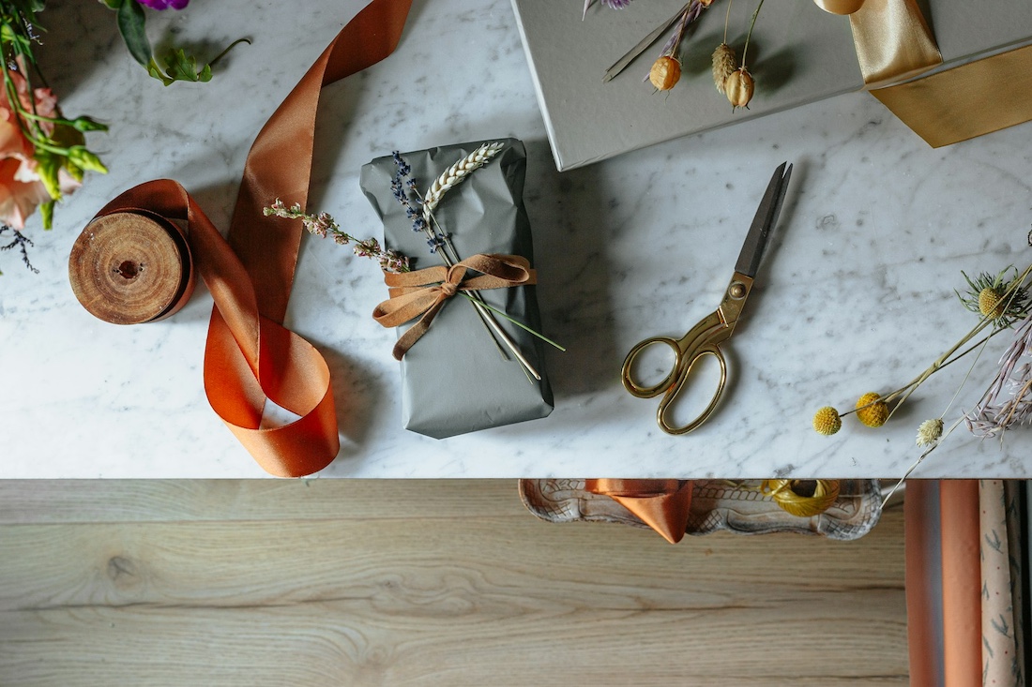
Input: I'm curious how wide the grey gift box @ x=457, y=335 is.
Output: 3.8 inches
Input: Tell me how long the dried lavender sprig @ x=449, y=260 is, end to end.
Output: 7.2 inches
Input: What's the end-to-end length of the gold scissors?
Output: 7.9 inches
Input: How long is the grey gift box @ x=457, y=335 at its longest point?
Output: 7.6 inches
